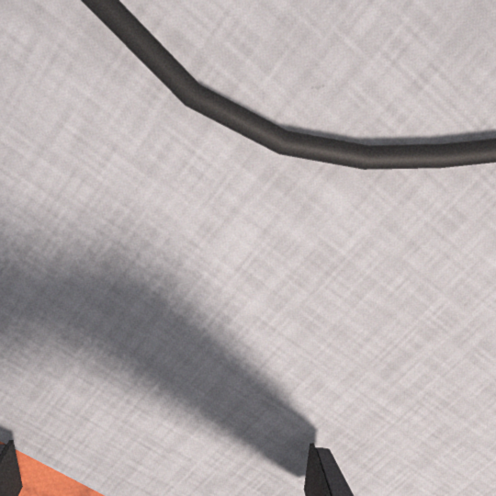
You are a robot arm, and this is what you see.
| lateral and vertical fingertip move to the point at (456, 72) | right 2.3 inches / up 3.6 inches |
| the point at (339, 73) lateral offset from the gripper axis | right 1.4 inches |
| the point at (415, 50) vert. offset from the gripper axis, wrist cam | up 3.8 inches |
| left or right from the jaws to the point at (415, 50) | right |
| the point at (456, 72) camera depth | 3.0 inches |
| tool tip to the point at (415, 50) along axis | 0.2 inches |
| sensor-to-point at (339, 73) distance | 3.0 inches |
